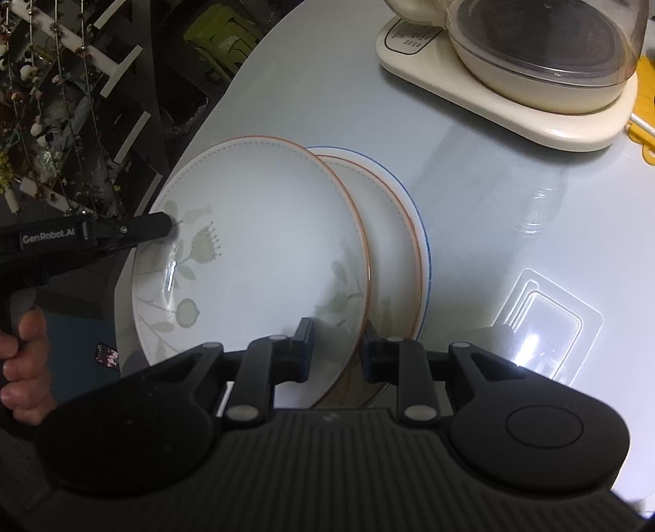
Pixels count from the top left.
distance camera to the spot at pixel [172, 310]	187 mm
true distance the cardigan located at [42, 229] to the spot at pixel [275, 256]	not in the image
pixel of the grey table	[491, 196]
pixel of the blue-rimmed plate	[423, 249]
